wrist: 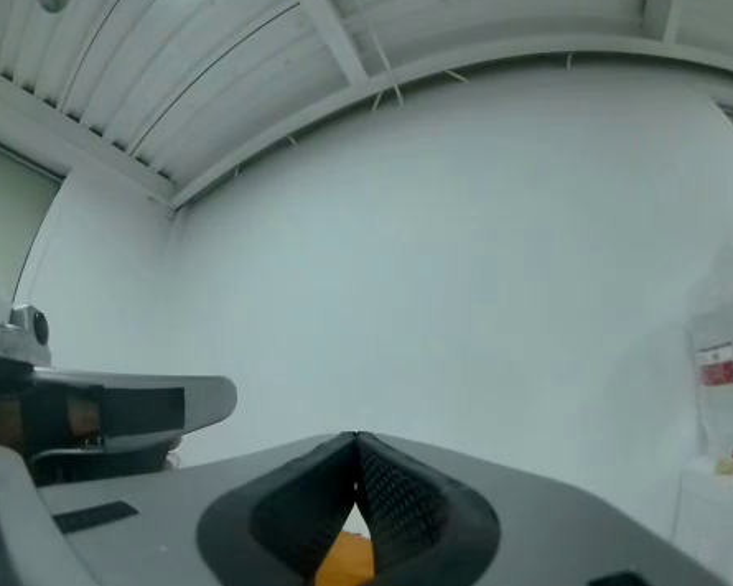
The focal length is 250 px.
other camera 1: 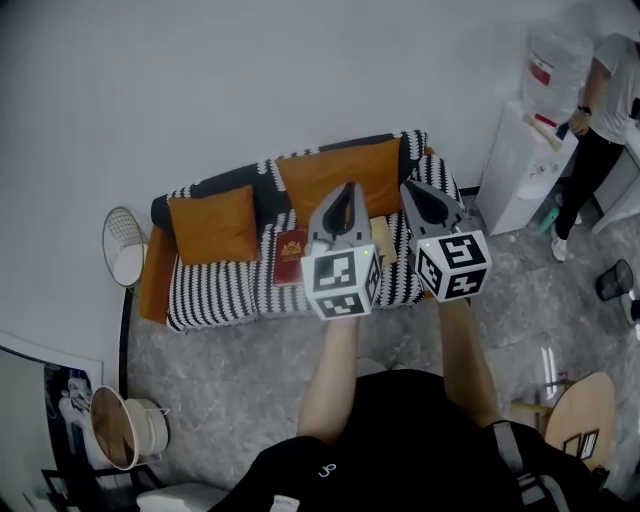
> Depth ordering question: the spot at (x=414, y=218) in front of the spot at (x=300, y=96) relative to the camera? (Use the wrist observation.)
yes
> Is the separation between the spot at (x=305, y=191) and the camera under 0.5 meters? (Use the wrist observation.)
no
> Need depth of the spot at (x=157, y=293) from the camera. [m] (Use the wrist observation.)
1.580
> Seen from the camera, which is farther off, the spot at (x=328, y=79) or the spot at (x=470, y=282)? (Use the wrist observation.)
spot at (x=328, y=79)
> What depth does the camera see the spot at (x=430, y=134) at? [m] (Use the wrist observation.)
1.072
